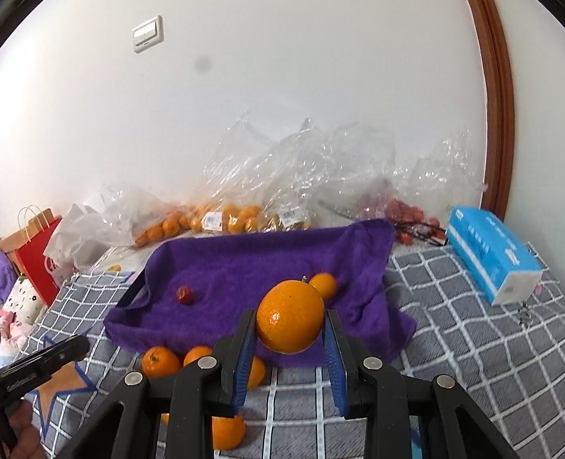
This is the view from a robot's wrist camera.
Which of these is closer to the viewer: the point at 252,440 or the blue rectangular tissue pack near 493,253?
Answer:
point at 252,440
From where the camera is, is the point at 434,234 the more distant one compared to the point at 111,373?
Answer:
yes
Does the point at 185,124 sit beyond the 20cm mark from the camera?
Answer:
yes
What depth does the camera see the point at 353,417 at (cm)? Number only.
Answer:
5.8
Let me know the depth of the point at 453,154. [cm] Number only.
Answer:
36.9
How far is the point at 176,256 from me, looking through this camera (cm)? Number only.
Answer:
39.7
